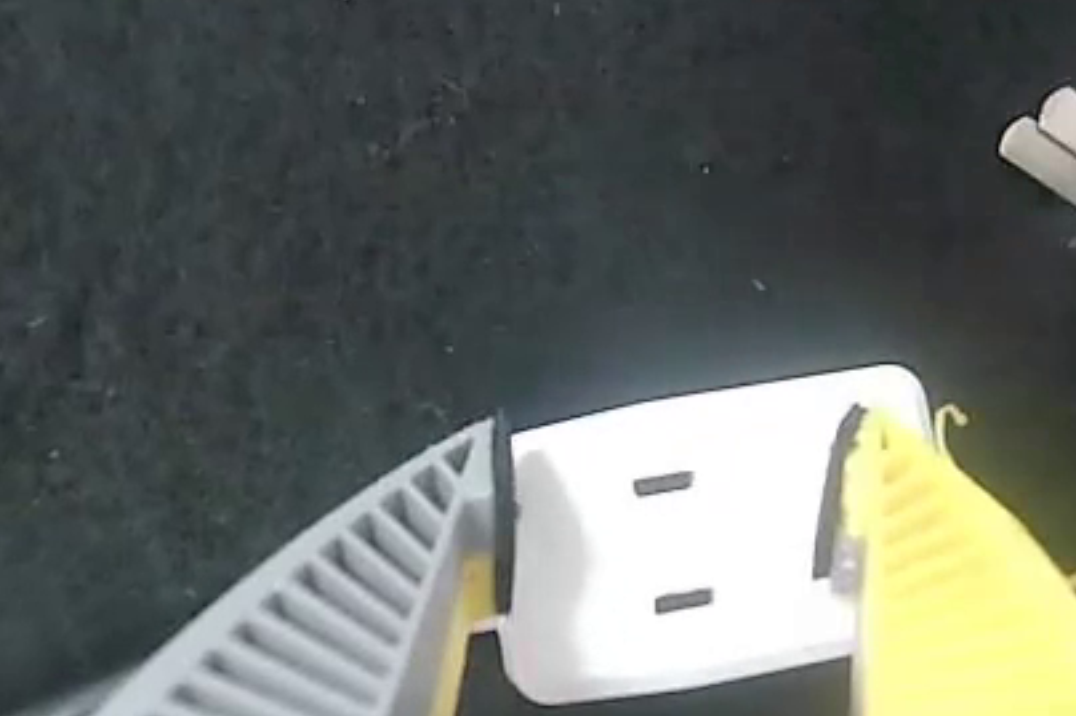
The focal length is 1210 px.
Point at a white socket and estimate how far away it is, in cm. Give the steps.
Pixel: (683, 568)
Opposite edges: (693, 391), (740, 680)
Size in the image = sqrt((740 - 693)^2 + (680 - 391)^2) = 293 px
Real size: about 2.9 cm
Depth = focal length * real size / size in the image = 1210 * 2.9 / 293 = 12.0 cm
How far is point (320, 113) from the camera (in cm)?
14.3
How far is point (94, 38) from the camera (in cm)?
14.1
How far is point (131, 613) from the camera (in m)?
0.131
